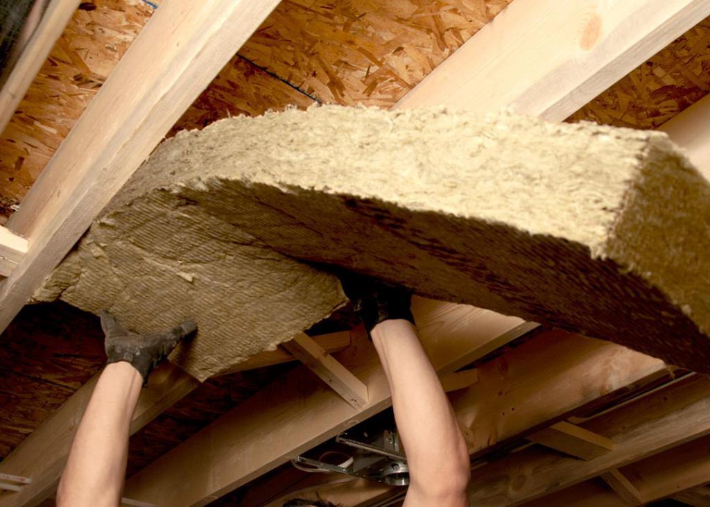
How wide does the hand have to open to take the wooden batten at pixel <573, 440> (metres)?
approx. 0.07 meters

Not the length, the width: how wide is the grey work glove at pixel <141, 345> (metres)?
approx. 0.09 meters

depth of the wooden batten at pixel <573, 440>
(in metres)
approx. 2.52 meters

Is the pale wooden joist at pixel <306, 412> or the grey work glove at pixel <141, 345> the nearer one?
the grey work glove

